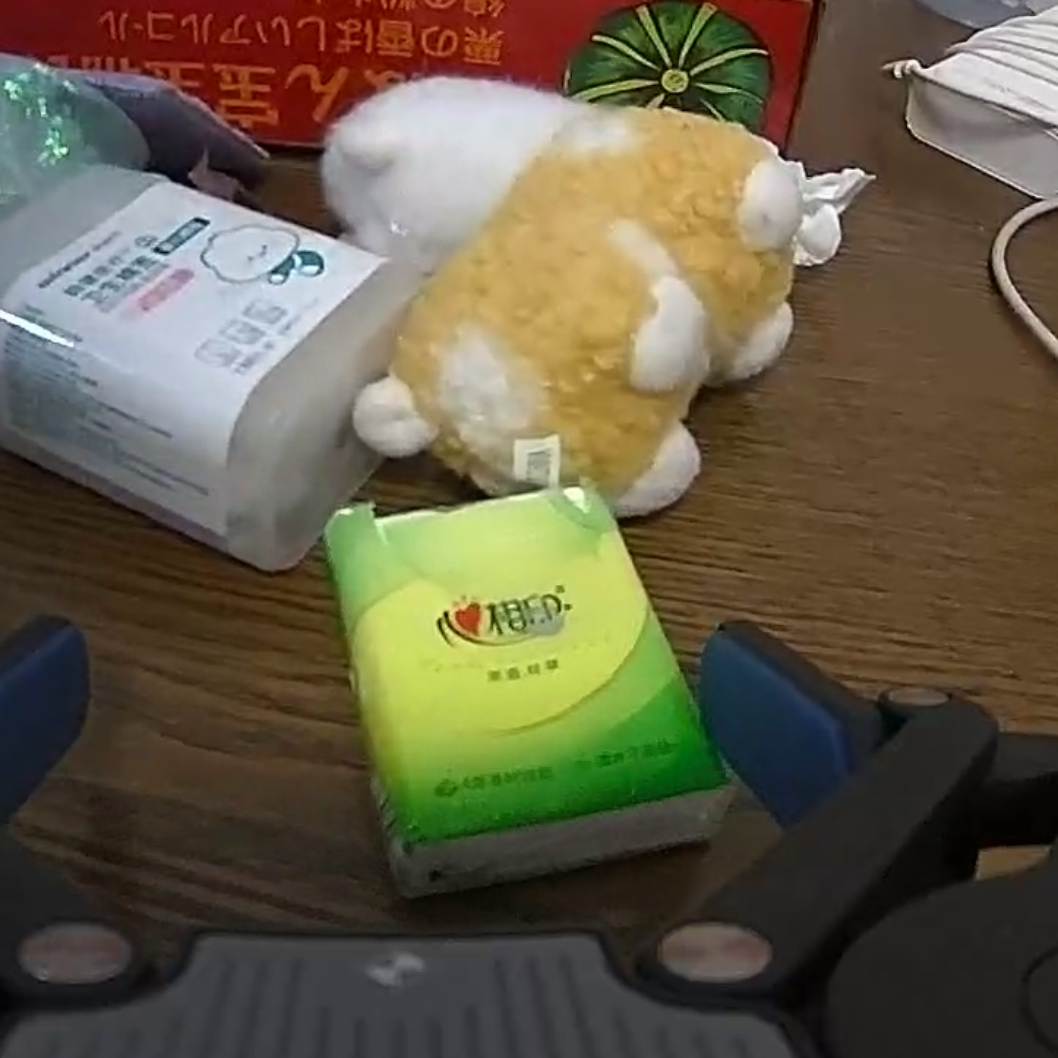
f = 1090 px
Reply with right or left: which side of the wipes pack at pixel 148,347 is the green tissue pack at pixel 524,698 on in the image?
Right.
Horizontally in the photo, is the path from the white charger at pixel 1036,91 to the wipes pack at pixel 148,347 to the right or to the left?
Left.
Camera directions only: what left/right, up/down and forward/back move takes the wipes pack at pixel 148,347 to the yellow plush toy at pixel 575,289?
7.4 cm right, 1.0 cm up, 0.3 cm forward.
